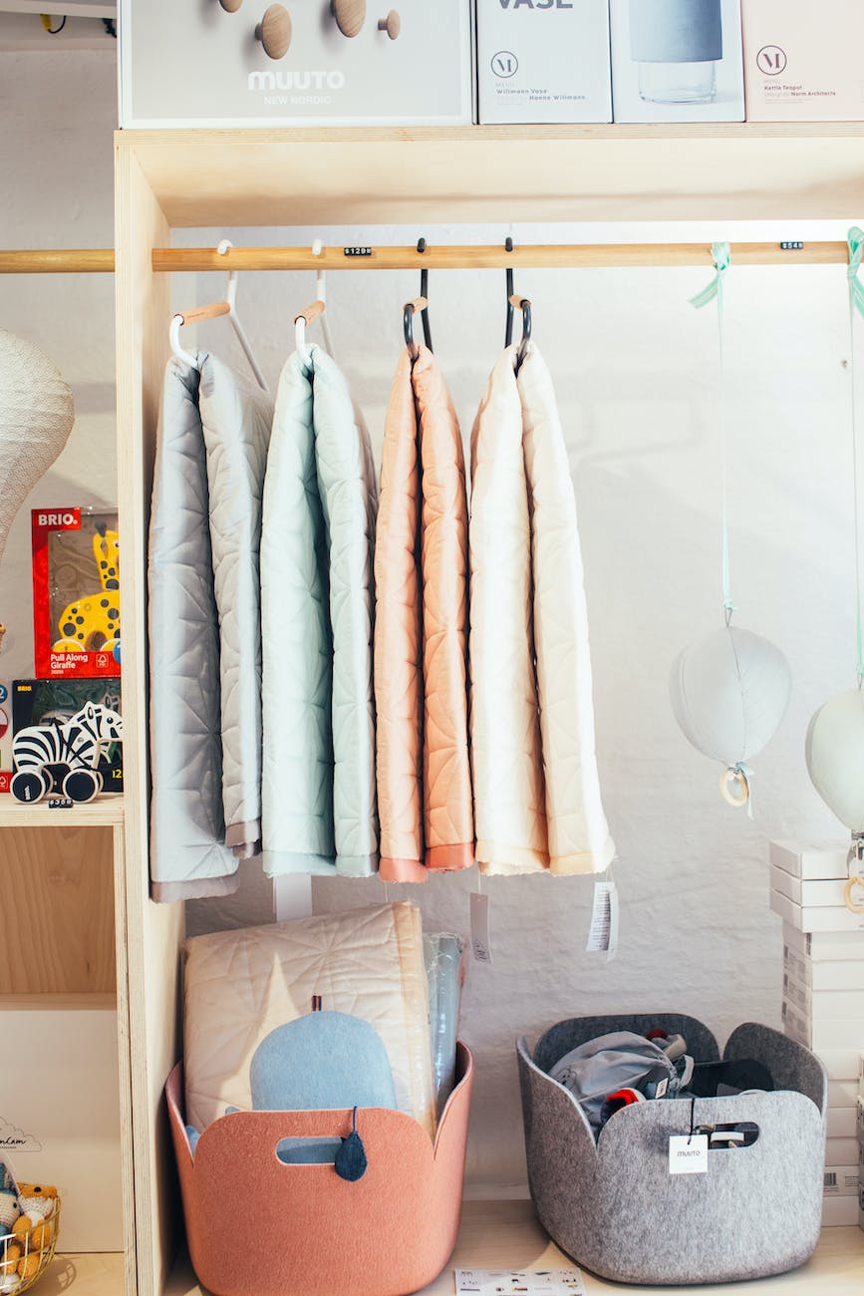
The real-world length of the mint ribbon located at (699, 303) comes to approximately 2 ft.
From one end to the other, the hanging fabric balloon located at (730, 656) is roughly 3 ft.
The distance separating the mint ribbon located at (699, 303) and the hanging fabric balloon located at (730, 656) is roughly 2 ft.
